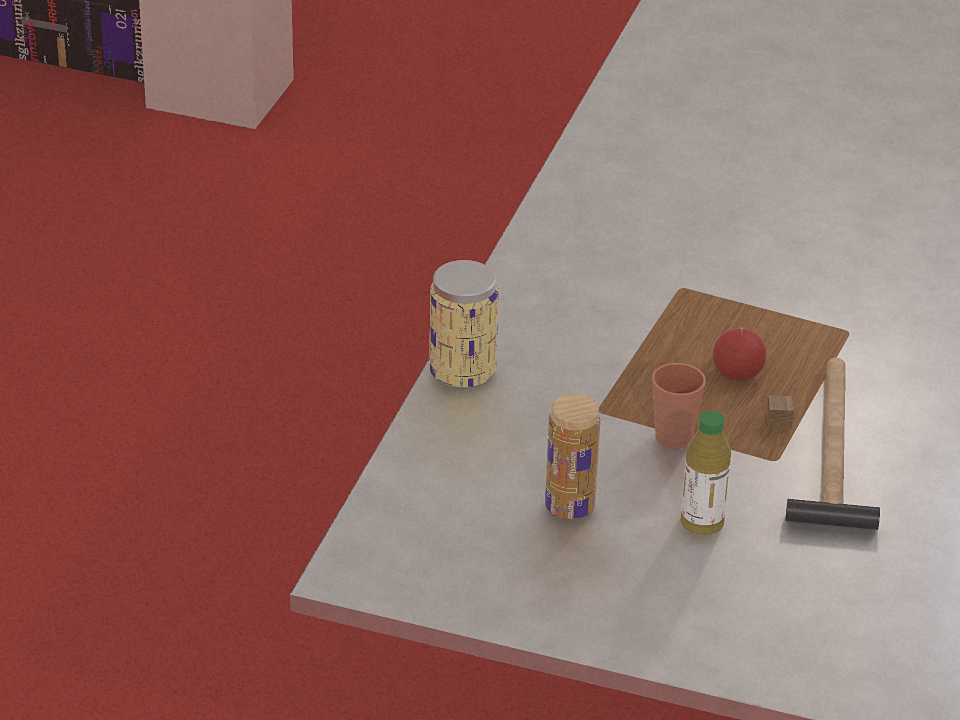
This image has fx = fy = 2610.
measured distance the bottle at column 706, row 476 to the cup at column 676, row 403: 0.16 meters
the cup at column 676, row 403 distance to camera: 3.18 meters
pixel column 644, row 66 depth estimate: 4.00 meters
estimated 3D distance, the jar at column 572, row 456 to the hammer at column 833, row 466: 0.34 meters
the hammer at column 833, row 466 range from camera: 3.17 meters
the jar at column 572, row 456 distance from viewpoint: 3.05 meters
the bottle at column 706, row 476 range from camera: 3.05 meters
pixel column 857, row 576 distance to camera: 3.05 meters
